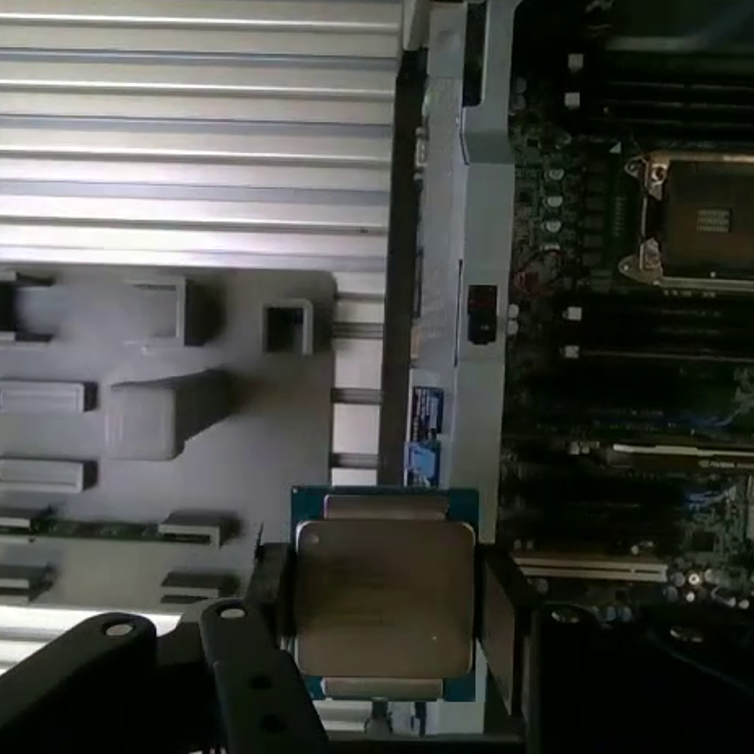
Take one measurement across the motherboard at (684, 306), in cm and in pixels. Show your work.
Real span: about 30.7 cm
Edge pixels: (675, 603), (692, 56)
Span in the image = sqrt((692 - 675)^2 + (603 - 56)^2) = 547 px
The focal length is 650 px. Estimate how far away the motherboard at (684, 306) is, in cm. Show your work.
Distance = focal length * real span / span in the image = 650 * 30.7 / 547 = 36.5 cm
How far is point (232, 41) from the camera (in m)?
0.382
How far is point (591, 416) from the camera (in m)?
0.364
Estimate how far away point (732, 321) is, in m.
0.360
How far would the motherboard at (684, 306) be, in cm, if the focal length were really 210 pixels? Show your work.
Distance = focal length * real span / span in the image = 210 * 30.7 / 547 = 11.8 cm
